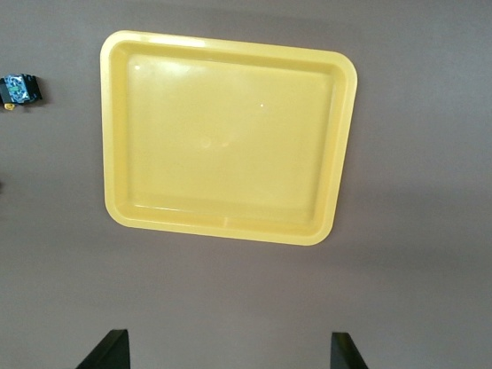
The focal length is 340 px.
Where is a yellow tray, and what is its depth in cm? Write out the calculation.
Pixel: (225, 133)
Opposite edges: (103, 126), (345, 150)
Size in the image = √((345 − 103)² + (150 − 126)²) = 243 px
Real size ≈ 33.1 cm
Depth = focal length × real size / size in the image = 340 × 33.1 / 243 = 46.3 cm
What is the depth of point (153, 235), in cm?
54.1
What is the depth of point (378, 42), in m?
0.449
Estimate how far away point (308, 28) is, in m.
0.447
